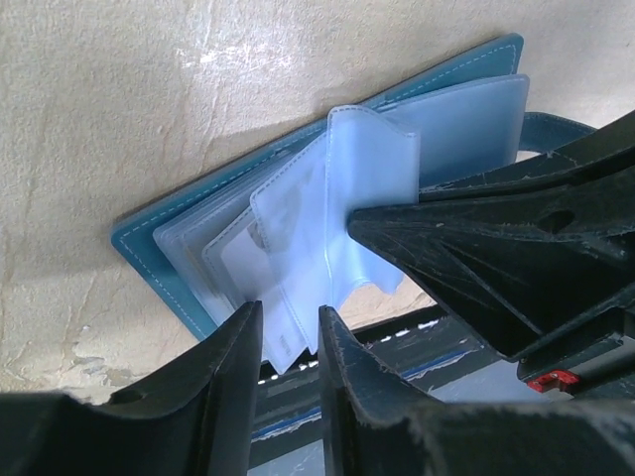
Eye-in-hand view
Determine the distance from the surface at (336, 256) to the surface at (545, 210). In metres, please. 0.080 metres
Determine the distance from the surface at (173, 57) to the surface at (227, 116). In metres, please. 0.023 metres
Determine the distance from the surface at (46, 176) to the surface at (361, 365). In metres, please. 0.096 metres
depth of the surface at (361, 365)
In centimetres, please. 9.0 centimetres
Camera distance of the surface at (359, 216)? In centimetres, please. 16.6 centimetres
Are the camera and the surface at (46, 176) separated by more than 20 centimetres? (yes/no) no
